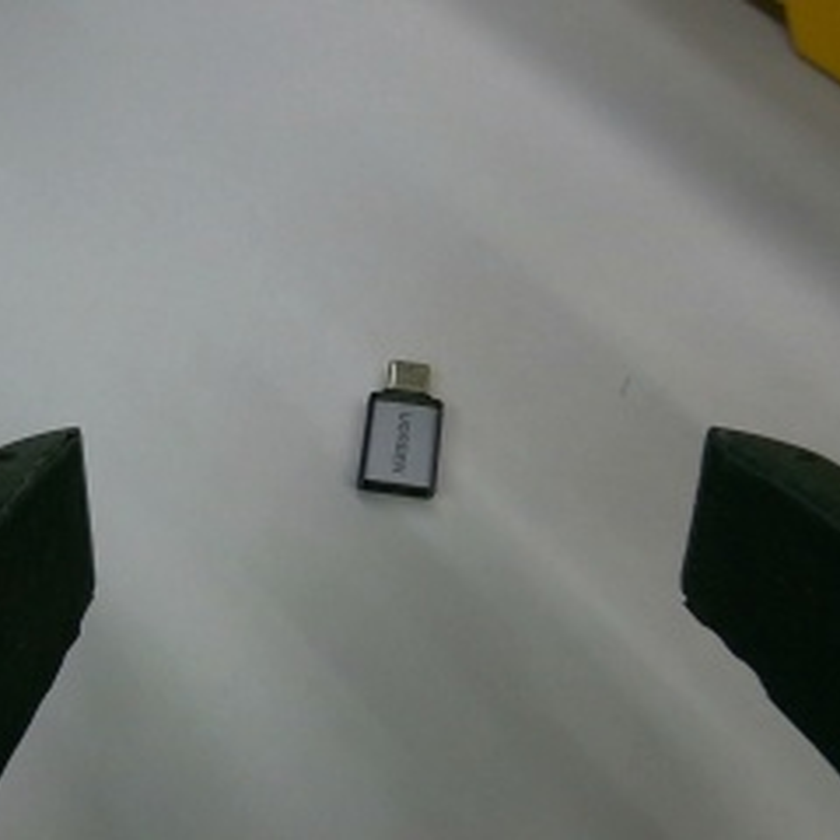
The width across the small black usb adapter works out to 0.5 in.
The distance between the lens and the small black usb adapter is 5.6 in.
